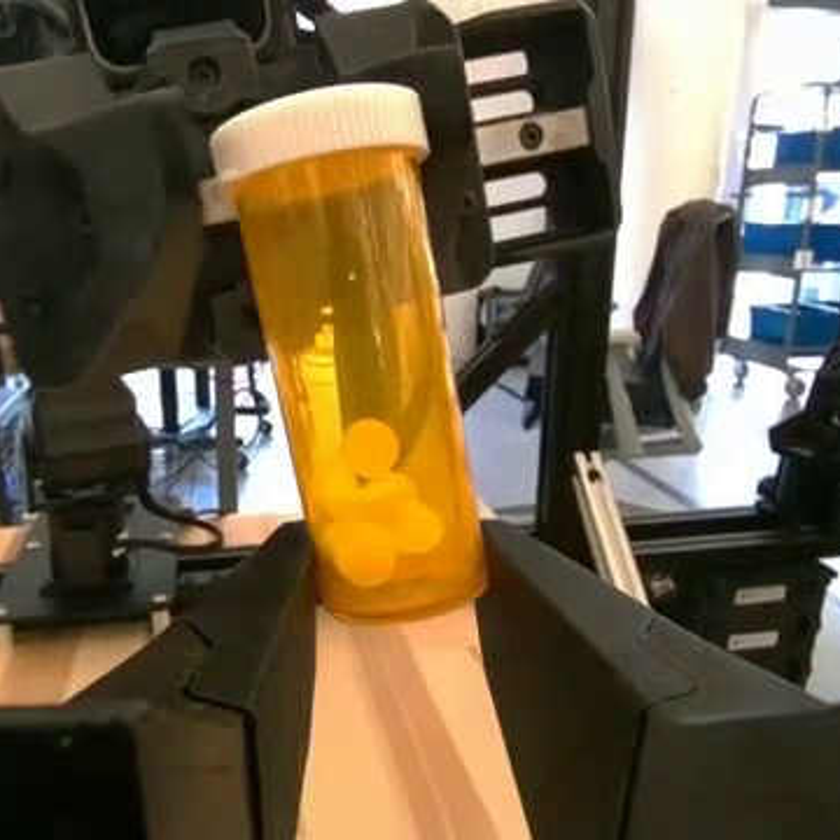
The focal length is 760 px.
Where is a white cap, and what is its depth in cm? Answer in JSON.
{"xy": [344, 117], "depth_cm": 9.1}
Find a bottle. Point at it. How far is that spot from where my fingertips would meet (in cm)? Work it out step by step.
Where the fingertips would meet: at (392, 559), depth ≈ 11.0 cm
Bottle: at (318, 155), depth ≈ 9.1 cm
Forward = object depth - fingertip depth = 9.1 - 11.0 = -1.9 cm
Right of the fingertips ≈ -1.1 cm
Down from the fingertips ≈ -5.2 cm
Straight-line distance = √(forward² + right² + down²) = √((-1.9)² + (-1.1)² + (-5.2)²) = 5.6 cm
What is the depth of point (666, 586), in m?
0.612
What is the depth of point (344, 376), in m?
0.097
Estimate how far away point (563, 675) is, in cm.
7.3
